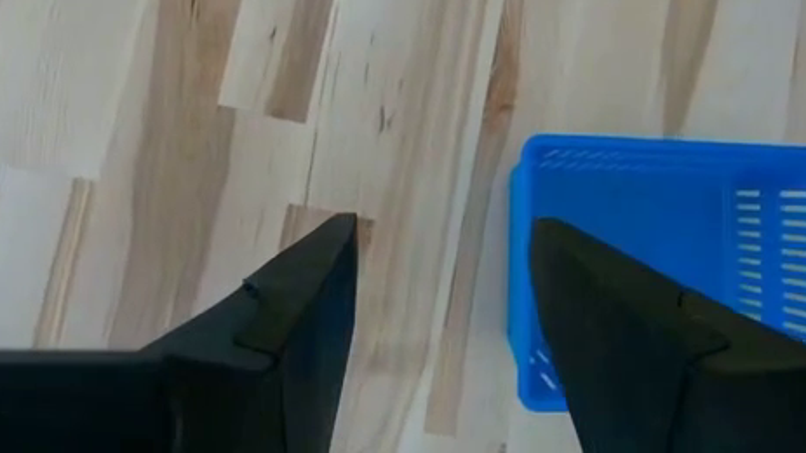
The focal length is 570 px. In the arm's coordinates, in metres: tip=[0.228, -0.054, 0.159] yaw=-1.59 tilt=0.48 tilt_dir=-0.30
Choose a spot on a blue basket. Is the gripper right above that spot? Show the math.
Blue basket: at (718, 211)
Going straight down, the gripper lands at: (373, 220)
Error right in the picture ≈ 0.189 m
Error up in the picture ≈ 0.004 m
Picture right, in the arm's axes = (cos(yaw), sin(yaw)) = (cos(-1.59), sin(-1.59)) = (-0.019, -1.000)
Picture up, in the arm's axes = (-sin(yaw), cos(yaw)) = (1.000, -0.019)
Move = error right × picture right + error up × picture up = 0.189 × (-0.019, -1.000) + 0.004 × (1.000, -0.019) = (0.000, -0.189) m
New position = tip + move = (0.228, -0.054) + (0.000, -0.189) = (0.228, -0.243) m
Distance to move = √(0.000² + (-0.189)²) = 0.189 m
Lined up (within 0.02 m)? 0.189 ≥ 0.02, so no
